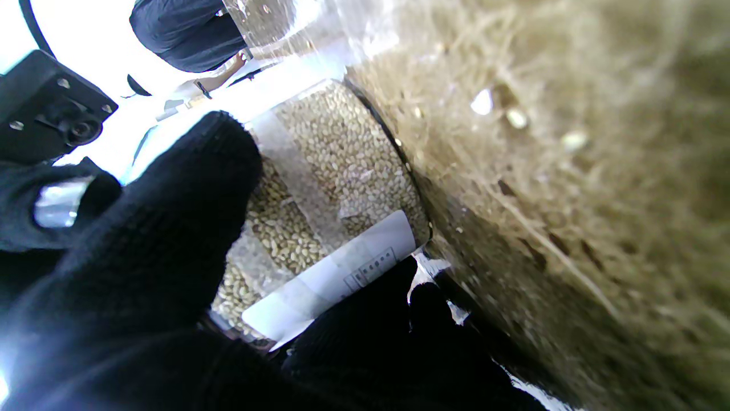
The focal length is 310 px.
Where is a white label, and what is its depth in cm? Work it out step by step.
Position in the image: (282, 314)
Opposite edges: (258, 331), (411, 230)
Size in the image = sqrt((411 - 258)^2 + (331 - 230)^2) = 183 px
Physical size: about 6.1 cm
Distance = focal length * physical size / size in the image = 310 * 6.1 / 183 = 10.3 cm
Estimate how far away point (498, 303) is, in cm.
9.6
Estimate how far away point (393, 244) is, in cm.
10.9
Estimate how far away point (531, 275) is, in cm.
6.8
